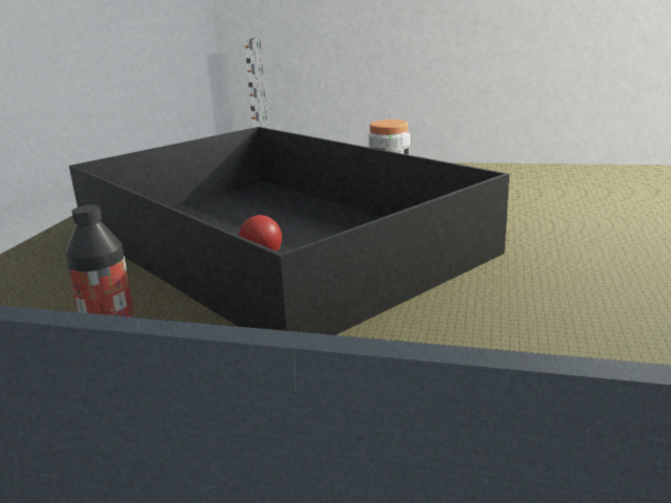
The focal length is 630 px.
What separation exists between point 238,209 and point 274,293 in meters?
0.53

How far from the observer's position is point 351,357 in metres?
0.38

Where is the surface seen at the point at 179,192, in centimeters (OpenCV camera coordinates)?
(-30.3, -11.5, 120.8)

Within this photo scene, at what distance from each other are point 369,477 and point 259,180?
0.98m

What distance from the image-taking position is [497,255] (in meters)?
0.91

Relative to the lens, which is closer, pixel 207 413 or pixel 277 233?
pixel 207 413

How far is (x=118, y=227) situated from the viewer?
95.9cm

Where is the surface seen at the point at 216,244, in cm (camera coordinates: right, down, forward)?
(-14.0, -0.8, 73.3)

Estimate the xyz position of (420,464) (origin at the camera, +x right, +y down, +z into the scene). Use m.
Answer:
(0.053, 0.133, 0.395)

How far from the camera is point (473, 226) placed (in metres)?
0.85

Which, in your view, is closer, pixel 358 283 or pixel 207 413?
pixel 207 413

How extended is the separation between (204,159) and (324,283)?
24.79 inches

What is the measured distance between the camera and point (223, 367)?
1.322ft

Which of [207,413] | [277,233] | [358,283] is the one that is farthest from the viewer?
[277,233]

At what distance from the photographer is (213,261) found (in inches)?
29.59

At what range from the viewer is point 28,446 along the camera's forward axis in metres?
0.48

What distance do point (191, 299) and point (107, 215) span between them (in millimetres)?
260

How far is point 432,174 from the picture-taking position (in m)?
0.98

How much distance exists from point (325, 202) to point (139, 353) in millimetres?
788

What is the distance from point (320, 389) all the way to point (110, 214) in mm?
688

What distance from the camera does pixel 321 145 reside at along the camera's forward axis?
1157 millimetres

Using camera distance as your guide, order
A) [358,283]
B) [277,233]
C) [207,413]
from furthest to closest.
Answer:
[277,233]
[358,283]
[207,413]
